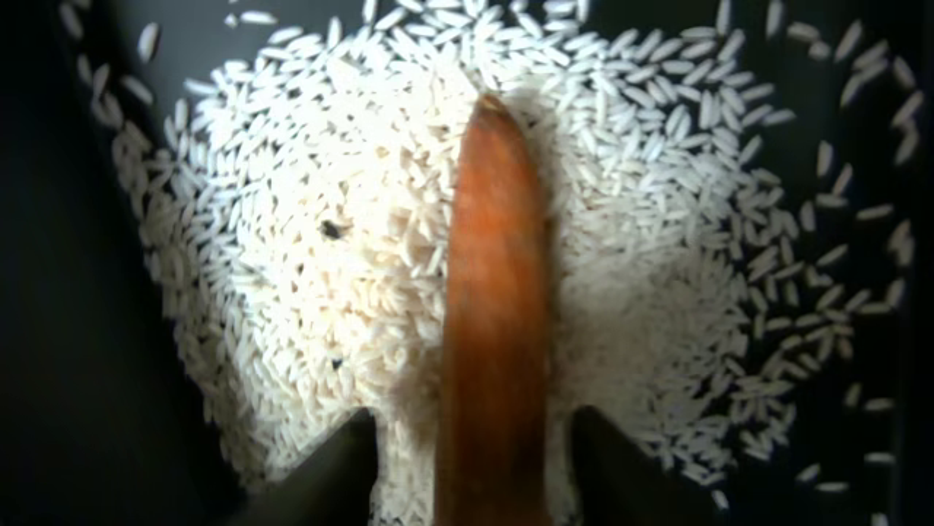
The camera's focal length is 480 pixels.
How far is the thin orange-brown stick from the fingertips, broken down into sideways, up-down and forward-back, in inches? A rough figure will do.
Answer: 0in right, 1in up and 0in forward
